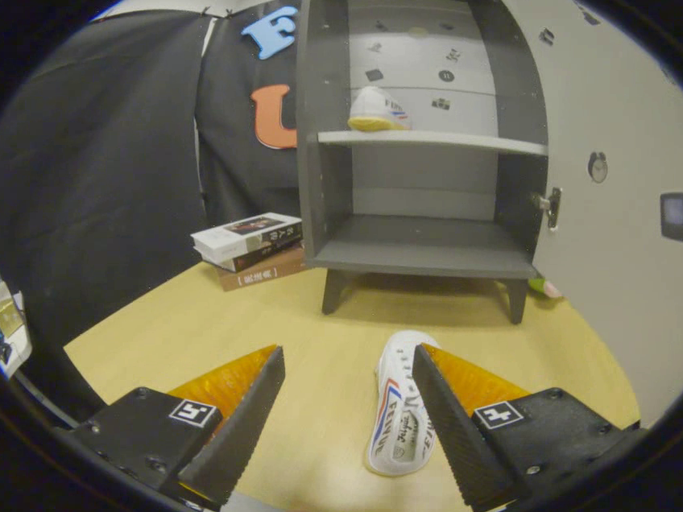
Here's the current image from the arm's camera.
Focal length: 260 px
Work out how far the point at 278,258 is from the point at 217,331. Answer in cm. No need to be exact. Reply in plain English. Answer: Estimated: 26 cm.
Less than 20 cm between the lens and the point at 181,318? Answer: No.
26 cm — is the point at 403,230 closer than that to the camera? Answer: No.
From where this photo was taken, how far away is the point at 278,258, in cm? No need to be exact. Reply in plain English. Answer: The point at 278,258 sits about 61 cm away.
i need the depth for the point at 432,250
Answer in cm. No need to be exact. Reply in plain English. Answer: I'd estimate 40 cm.
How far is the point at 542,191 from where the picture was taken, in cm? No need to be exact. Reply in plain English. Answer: The depth is 29 cm.
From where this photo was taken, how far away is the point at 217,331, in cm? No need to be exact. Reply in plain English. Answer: It's about 41 cm away.
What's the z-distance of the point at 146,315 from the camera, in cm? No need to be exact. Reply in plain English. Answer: Looks like 43 cm.
